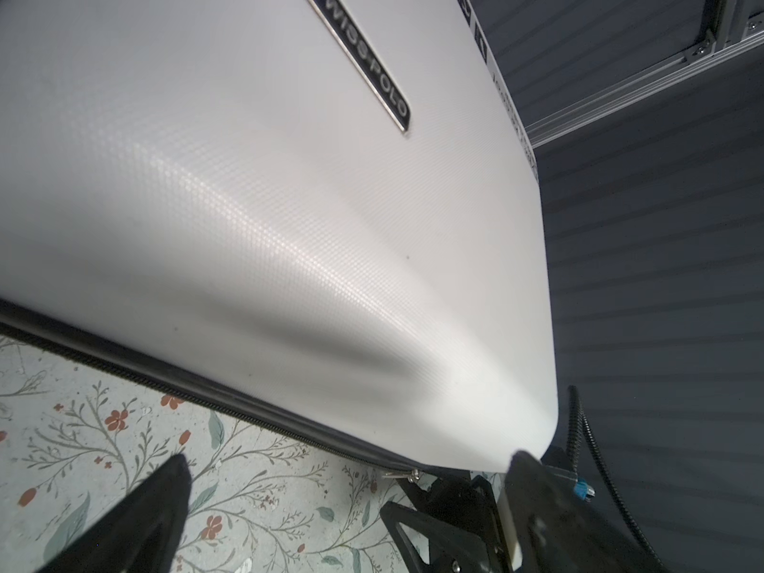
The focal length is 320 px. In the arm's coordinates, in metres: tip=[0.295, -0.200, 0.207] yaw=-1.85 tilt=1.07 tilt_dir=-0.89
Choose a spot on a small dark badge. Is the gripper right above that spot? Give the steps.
Small dark badge: pixel (374, 74)
Where the gripper would land: (140, 437)
Offset right in the picture: about -0.007 m, after correcting for the viewing angle (in raw pixels, the point is right of the landing spot)
Offset up in the picture: about 0.122 m
Picture right, in the arm's axes = (cos(yaw), sin(yaw)) = (cos(-1.85), sin(-1.85)) = (-0.276, -0.961)
Picture up, in the arm's axes = (-sin(yaw), cos(yaw)) = (0.961, -0.276)
Move = offset right * picture right + offset up * picture up = -0.007 * (-0.276, -0.961) + 0.122 * (0.961, -0.276) = (0.119, -0.027) m
Target = tip + move = (0.295, -0.200) + (0.119, -0.027) = (0.414, -0.227) m
Distance to move = sqrt(0.119^2 + (-0.027)^2) = 0.122 m
Lined up (within 0.02 m)? 0.122 >= 0.02, so no
